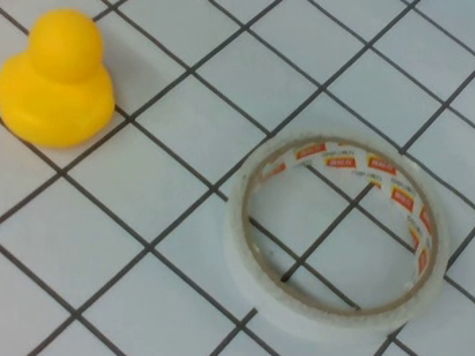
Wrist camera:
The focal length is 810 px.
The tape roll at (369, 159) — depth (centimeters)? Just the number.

36

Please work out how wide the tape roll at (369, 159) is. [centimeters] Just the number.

9

